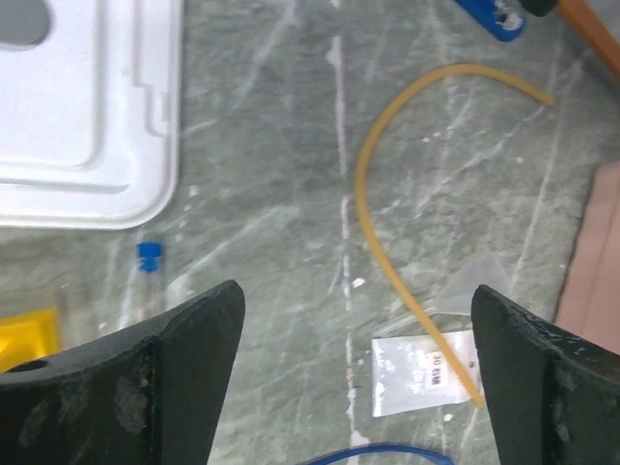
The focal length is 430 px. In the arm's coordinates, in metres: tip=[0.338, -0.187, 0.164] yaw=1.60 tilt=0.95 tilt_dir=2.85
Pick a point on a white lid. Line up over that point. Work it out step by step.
White lid: pixel (66, 103)
Going straight down, the gripper lands at: (272, 264)
Gap right in the image ≈ -0.114 m
Gap up in the image ≈ 0.089 m
Image right, in the arm's axes = (cos(yaw), sin(yaw)) = (cos(1.60), sin(1.60)) = (-0.029, 1.000)
Image up, in the arm's axes = (-sin(yaw), cos(yaw)) = (-1.000, -0.029)
Move = gap right × image right + gap up × image up = -0.114 × (-0.029, 1.000) + 0.089 × (-1.000, -0.029) = (-0.086, -0.117) m
Goal = tip + move = (0.338, -0.187) + (-0.086, -0.117) = (0.252, -0.304) m
Distance to move = √((-0.086)² + (-0.117)²) = 0.145 m
Lined up already (within 0.02 m)? 0.145 ≥ 0.02, so no
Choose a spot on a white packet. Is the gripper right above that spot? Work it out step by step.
White packet: pixel (414, 377)
Going straight down, the gripper lands at: (272, 264)
Gap right in the image ≈ 0.111 m
Gap up in the image ≈ -0.090 m
Image right, in the arm's axes = (cos(yaw), sin(yaw)) = (cos(1.60), sin(1.60)) = (-0.029, 1.000)
Image up, in the arm's axes = (-sin(yaw), cos(yaw)) = (-1.000, -0.029)
Move = gap right × image right + gap up × image up = 0.111 × (-0.029, 1.000) + (-0.090) × (-1.000, -0.029) = (0.087, 0.114) m
Goal = tip + move = (0.338, -0.187) + (0.087, 0.114) = (0.425, -0.073) m
Distance to move = √(0.087² + 0.114²) = 0.143 m
Lined up (within 0.02 m)? 0.143 ≥ 0.02, so no
